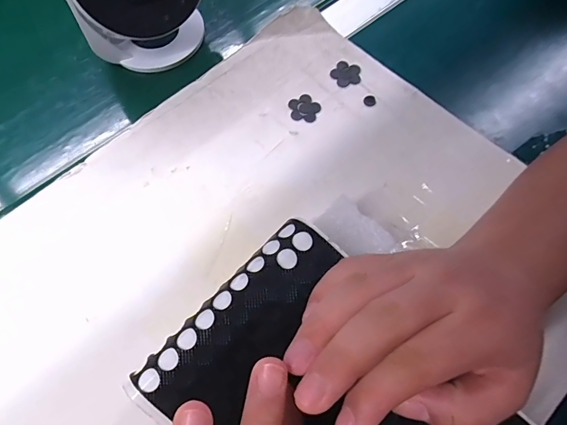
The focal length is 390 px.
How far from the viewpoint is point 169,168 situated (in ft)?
1.01

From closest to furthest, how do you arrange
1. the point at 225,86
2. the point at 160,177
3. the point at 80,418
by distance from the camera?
the point at 80,418, the point at 160,177, the point at 225,86

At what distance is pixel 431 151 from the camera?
0.32 meters

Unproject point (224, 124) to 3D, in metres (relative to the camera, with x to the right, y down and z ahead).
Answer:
(-0.050, -0.073, 0.326)

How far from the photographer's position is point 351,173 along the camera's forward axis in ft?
1.03

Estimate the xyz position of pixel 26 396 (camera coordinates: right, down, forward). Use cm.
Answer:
(-16.1, 11.6, 23.4)

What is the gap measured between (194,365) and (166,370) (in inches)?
0.52

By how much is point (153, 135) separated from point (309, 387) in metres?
0.25

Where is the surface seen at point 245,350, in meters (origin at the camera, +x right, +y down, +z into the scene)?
(-0.019, 0.067, 0.188)

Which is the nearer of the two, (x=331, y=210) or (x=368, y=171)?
(x=331, y=210)

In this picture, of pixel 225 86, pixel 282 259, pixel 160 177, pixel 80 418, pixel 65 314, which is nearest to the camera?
pixel 282 259

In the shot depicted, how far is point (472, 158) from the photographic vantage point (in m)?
0.33

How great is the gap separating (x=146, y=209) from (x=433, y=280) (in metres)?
0.21

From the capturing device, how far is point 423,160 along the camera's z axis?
321 millimetres

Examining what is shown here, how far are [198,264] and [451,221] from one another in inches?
7.31

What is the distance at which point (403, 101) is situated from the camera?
34.4cm

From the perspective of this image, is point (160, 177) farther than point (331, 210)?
Yes

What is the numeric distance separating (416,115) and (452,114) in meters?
0.03

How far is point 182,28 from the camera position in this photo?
374 mm

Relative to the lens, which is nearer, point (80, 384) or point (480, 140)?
point (80, 384)

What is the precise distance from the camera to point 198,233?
285 millimetres

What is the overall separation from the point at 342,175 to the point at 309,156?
0.03m

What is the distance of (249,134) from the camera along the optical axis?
32.3 cm
